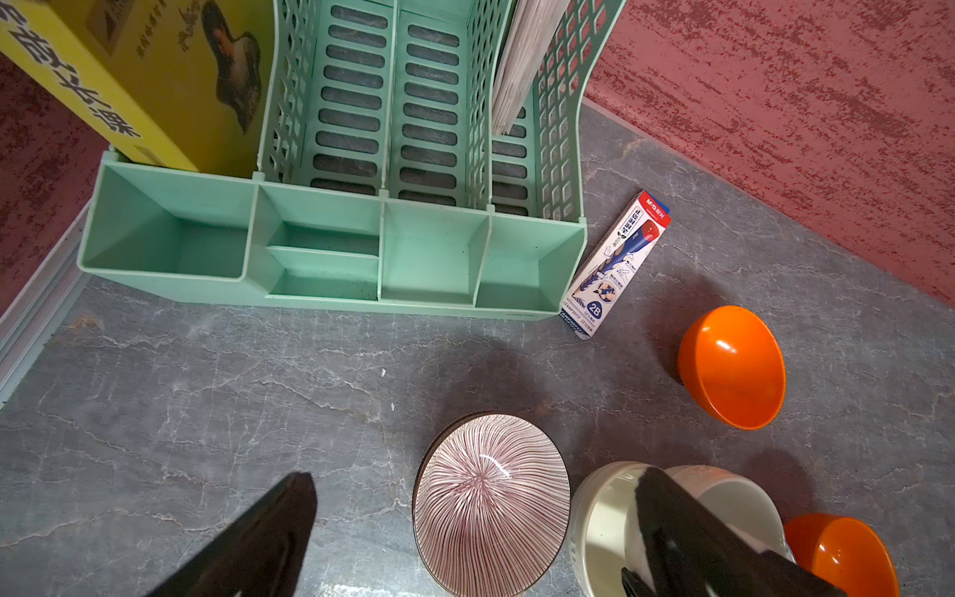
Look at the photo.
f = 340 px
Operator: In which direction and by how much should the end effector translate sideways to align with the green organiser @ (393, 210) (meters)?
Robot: left 0.060
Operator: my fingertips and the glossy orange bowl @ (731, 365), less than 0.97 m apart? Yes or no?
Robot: yes
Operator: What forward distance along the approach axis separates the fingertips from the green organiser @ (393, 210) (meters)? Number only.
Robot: 0.186
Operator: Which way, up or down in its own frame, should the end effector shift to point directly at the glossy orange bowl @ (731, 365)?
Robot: down
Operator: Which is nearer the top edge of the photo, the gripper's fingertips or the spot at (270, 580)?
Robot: the gripper's fingertips
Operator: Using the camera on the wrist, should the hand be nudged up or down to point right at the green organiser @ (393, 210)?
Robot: up
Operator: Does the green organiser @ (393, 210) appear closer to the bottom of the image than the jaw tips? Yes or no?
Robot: no
